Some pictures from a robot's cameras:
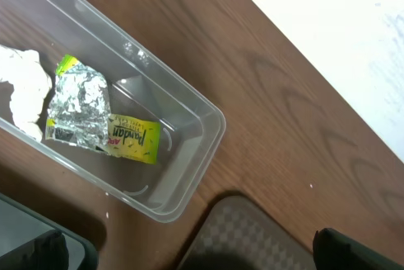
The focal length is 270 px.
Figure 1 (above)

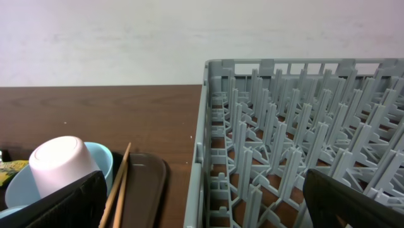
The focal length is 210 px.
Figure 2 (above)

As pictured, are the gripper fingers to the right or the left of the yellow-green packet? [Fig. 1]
right

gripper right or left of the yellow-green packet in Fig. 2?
right

